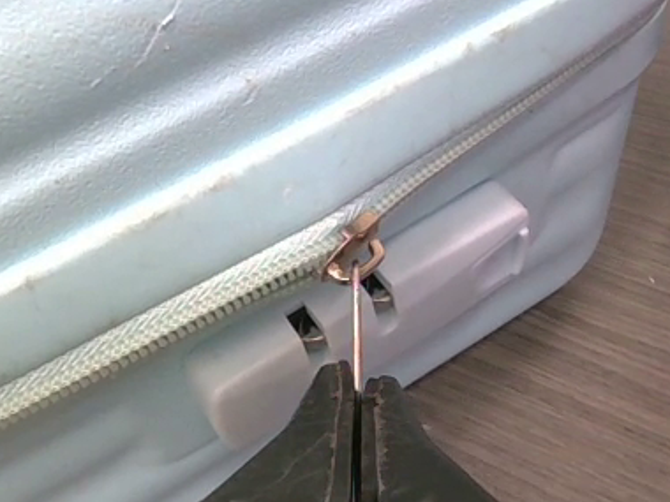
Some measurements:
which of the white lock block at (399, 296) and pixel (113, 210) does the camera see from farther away the white lock block at (399, 296)
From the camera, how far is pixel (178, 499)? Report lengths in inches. 7.1 inches
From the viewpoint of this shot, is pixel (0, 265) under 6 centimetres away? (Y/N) N
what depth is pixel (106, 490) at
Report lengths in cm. 16.5 centimetres
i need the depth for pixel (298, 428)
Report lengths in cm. 10.9 centimetres
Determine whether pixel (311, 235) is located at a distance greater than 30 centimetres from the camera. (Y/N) N
